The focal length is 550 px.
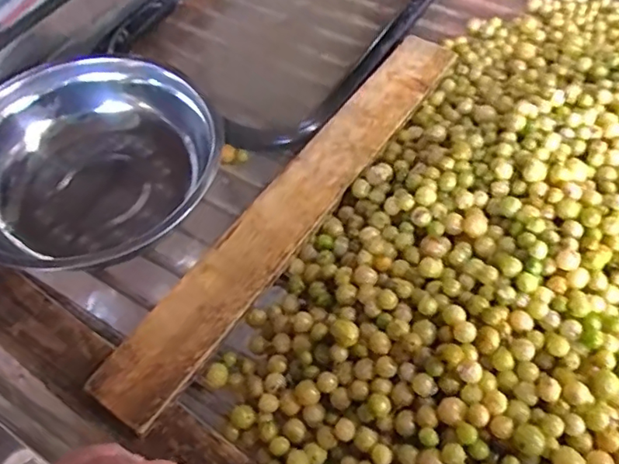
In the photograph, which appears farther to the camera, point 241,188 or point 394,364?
point 241,188

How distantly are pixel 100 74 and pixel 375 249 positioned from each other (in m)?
0.38

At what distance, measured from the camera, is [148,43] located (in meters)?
0.69

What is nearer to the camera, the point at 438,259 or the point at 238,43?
the point at 438,259

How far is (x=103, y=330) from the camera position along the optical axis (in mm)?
478

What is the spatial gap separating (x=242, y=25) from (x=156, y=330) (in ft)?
1.49

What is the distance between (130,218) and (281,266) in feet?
0.60

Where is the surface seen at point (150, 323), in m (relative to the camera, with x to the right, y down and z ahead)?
(-0.128, 0.073, 0.443)

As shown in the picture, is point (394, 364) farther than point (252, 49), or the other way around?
point (252, 49)

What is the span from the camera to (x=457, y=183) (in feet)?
1.54

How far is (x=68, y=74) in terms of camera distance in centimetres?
59.6

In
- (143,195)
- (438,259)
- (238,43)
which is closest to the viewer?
(438,259)

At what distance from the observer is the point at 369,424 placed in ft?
1.26

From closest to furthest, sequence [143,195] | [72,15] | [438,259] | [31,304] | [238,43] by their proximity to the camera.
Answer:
[438,259], [31,304], [143,195], [72,15], [238,43]

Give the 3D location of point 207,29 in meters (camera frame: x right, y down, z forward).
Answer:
(-0.134, -0.267, 0.730)

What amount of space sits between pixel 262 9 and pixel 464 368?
548 mm

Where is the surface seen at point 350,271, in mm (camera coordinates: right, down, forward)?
(33, 32, 442)

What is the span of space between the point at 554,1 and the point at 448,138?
1.054 ft

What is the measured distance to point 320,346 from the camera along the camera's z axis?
41.5 centimetres

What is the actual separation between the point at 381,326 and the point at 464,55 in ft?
1.25

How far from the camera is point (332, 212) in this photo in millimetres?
511

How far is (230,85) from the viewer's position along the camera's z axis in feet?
2.40

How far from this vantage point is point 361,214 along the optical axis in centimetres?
50.1
